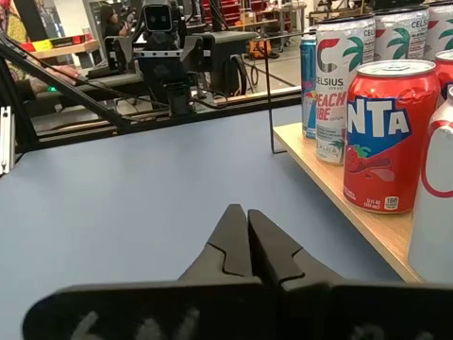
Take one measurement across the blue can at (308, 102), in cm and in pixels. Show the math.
Actual size ≈ 13.0 cm
Opposite edges: (307, 36), (309, 138)
Size in the image = √((309 − 307)² + (138 − 36)²) = 102 px
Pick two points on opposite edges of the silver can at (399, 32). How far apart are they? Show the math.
Actual size ≈ 5.1 cm
Opposite edges: (376, 32), (426, 32)
Size in the image = 426 − 376 = 50 px
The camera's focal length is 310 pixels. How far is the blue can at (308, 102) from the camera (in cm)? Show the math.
Distance from the camera = focal length × actual size / size in the image = 310 × 13.0 / 102 = 39.5 cm
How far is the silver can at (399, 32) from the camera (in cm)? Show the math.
Distance from the camera = focal length × actual size / size in the image = 310 × 5.1 / 50 = 31.6 cm
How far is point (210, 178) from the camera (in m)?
0.455
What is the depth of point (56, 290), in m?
0.287
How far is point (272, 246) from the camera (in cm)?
7.6
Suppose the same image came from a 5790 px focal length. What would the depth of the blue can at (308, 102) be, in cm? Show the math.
Distance from the camera = focal length × actual size / size in the image = 5790 × 13.0 / 102 = 737.9 cm
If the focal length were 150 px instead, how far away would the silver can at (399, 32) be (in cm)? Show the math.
Distance from the camera = focal length × actual size / size in the image = 150 × 5.1 / 50 = 15.3 cm
